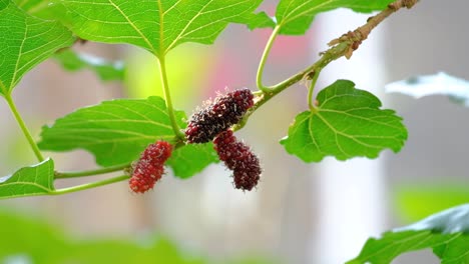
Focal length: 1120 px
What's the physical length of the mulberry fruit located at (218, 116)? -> ~24 millimeters
